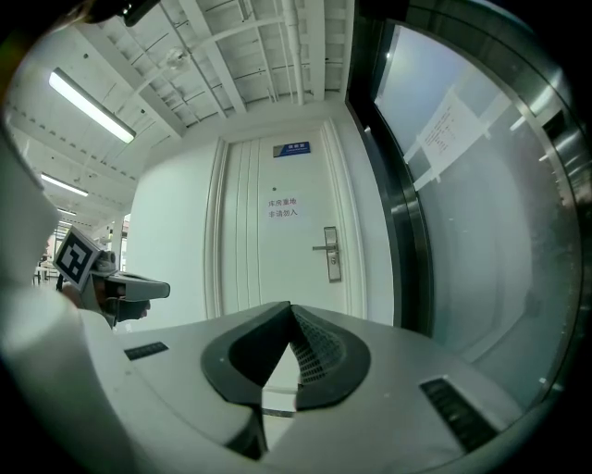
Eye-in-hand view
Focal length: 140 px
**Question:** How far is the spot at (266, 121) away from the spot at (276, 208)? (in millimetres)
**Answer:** 893 mm

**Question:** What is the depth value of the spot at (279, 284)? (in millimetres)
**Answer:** 819 mm

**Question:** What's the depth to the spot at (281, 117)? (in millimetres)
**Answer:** 1060 mm

